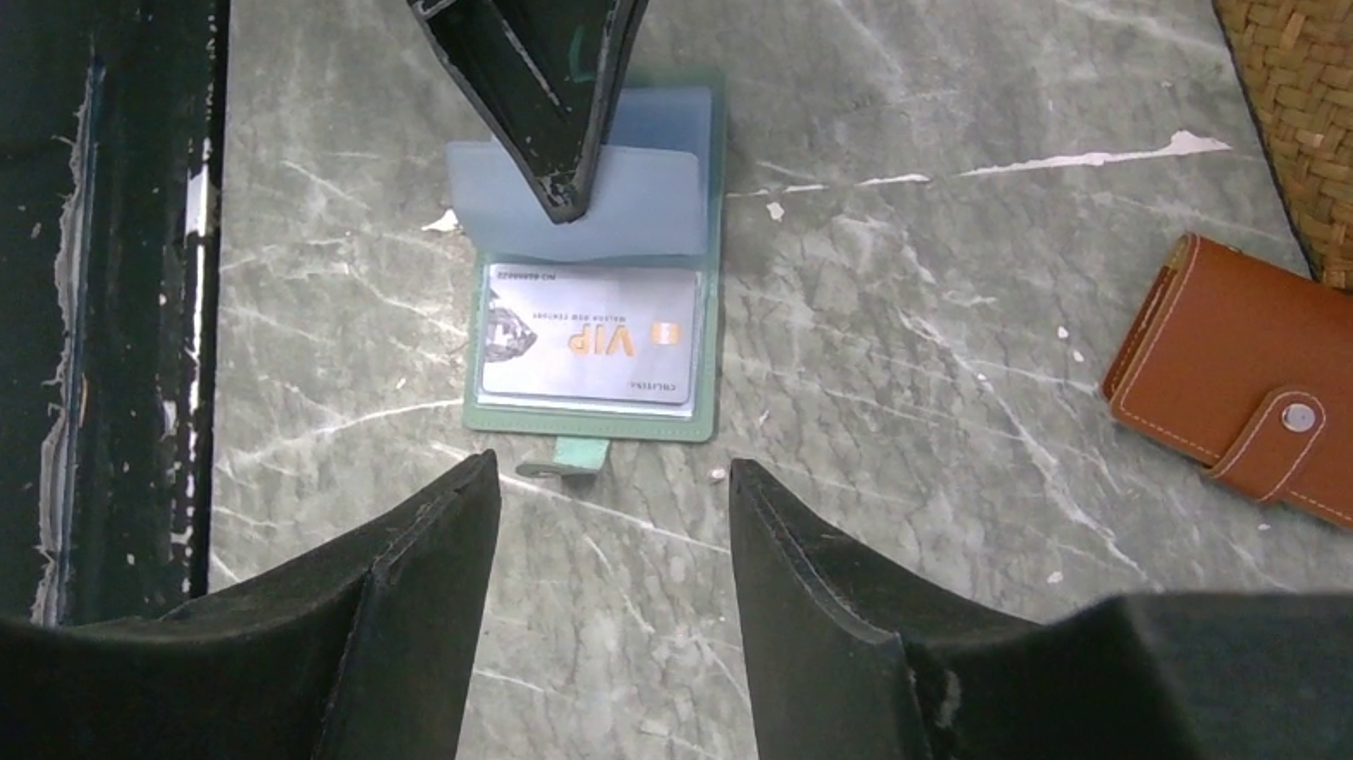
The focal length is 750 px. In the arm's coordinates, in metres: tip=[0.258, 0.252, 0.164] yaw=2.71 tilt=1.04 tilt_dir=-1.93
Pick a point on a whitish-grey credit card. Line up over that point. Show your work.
Whitish-grey credit card: at (590, 325)
Where the gripper would land: (677, 492)
Offset right in the image ≈ -0.035 m
Offset up in the image ≈ 0.069 m
Image right, in the arm's axes = (cos(yaw), sin(yaw)) = (cos(2.71), sin(2.71)) = (-0.908, 0.418)
Image up, in the arm's axes = (-sin(yaw), cos(yaw)) = (-0.418, -0.908)
Move = offset right × image right + offset up × image up = -0.035 × (-0.908, 0.418) + 0.069 × (-0.418, -0.908) = (0.003, -0.077) m
New position = tip + move = (0.258, 0.252) + (0.003, -0.077) = (0.261, 0.175) m
Distance to move = √(0.003² + (-0.077)²) = 0.077 m
Lined up already (within 0.02 m)? 0.077 ≥ 0.02, so no
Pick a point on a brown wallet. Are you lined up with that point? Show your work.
Brown wallet: at (1228, 379)
Where the gripper would land: (677, 492)
Offset right in the image ≈ 0.198 m
Offset up in the image ≈ 0.038 m
Image right, in the arm's axes = (cos(yaw), sin(yaw)) = (cos(2.71), sin(2.71)) = (-0.908, 0.418)
Image up, in the arm's axes = (-sin(yaw), cos(yaw)) = (-0.418, -0.908)
Move = offset right × image right + offset up × image up = 0.198 × (-0.908, 0.418) + 0.038 × (-0.418, -0.908) = (-0.196, 0.048) m
New position = tip + move = (0.258, 0.252) + (-0.196, 0.048) = (0.062, 0.300) m
Distance to move = √((-0.196)² + 0.048²) = 0.202 m
Lined up (within 0.02 m)? 0.202 ≥ 0.02, so no
